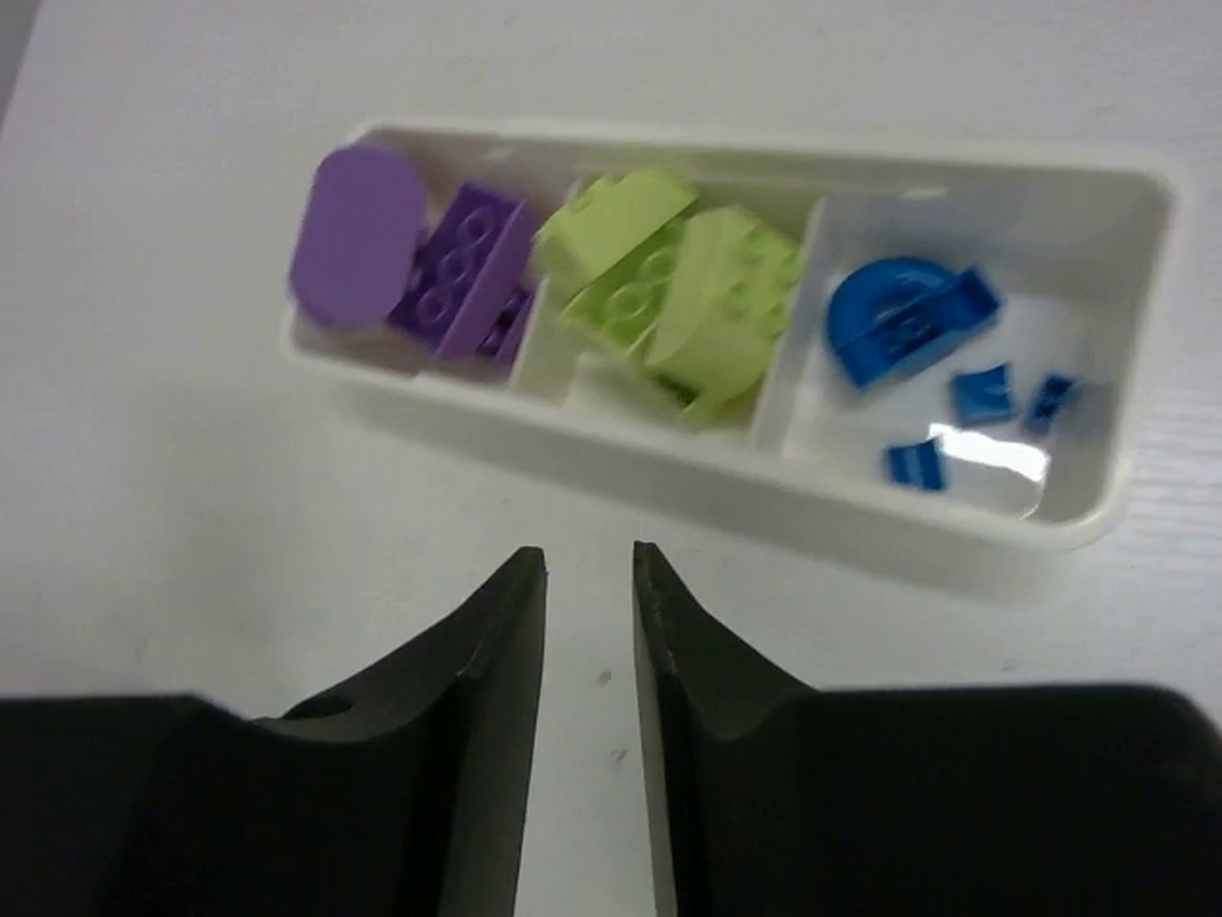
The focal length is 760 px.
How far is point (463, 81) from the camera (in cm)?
35.1
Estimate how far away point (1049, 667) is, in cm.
21.6
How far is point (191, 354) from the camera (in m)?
0.390
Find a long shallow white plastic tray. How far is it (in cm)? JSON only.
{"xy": [1072, 230], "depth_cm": 20.2}
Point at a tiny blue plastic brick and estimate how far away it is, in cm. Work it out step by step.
Position in the image: (913, 467)
Opposite edges: (888, 473), (943, 464)
Size in the image = √((943 − 888)² + (473 − 464)²) = 56 px
Physical size ≈ 1.6 cm
Distance from the camera = focal length × physical size / size in the image = 760 × 1.6 / 56 = 21.7 cm
